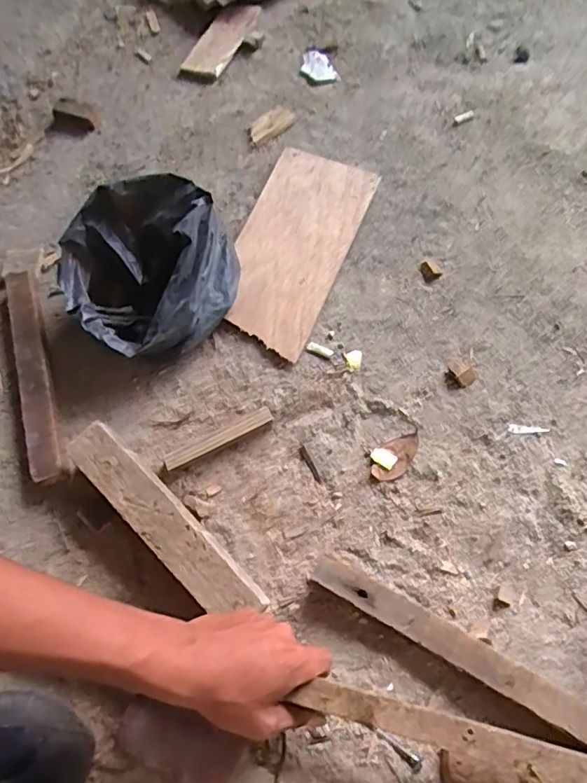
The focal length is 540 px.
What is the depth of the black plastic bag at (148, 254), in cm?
59.9
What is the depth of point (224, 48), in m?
0.850
